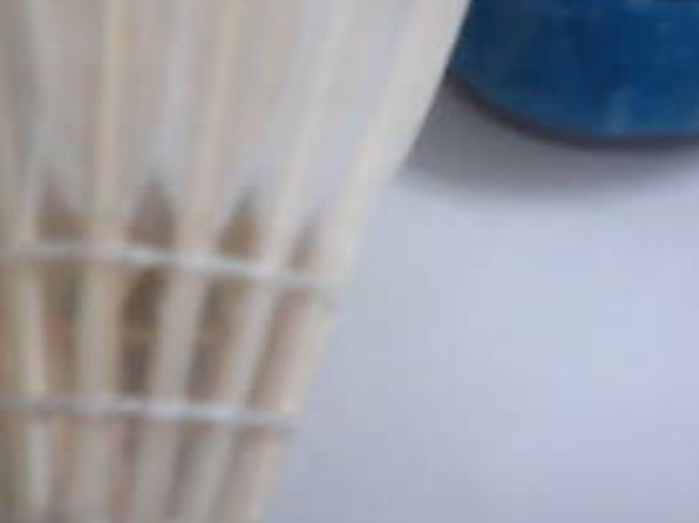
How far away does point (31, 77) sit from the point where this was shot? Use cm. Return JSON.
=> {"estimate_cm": 8.6}
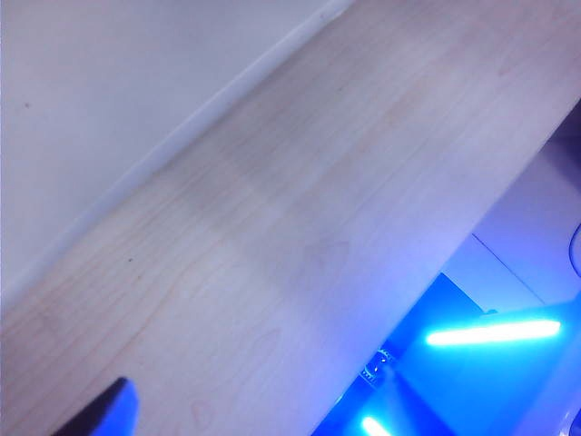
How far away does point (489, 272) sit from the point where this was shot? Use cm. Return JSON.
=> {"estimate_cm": 105.4}
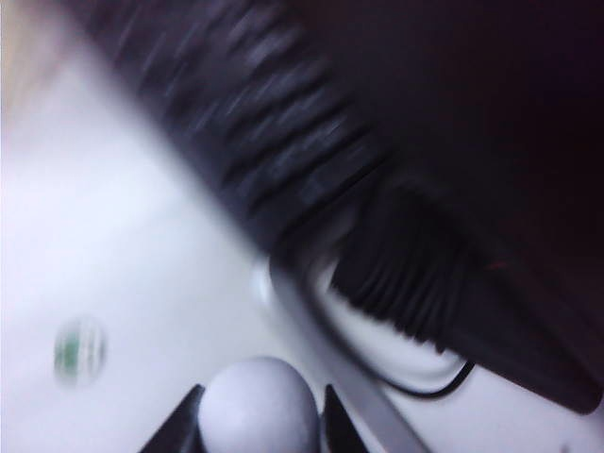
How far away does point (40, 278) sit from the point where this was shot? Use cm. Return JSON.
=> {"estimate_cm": 18.4}
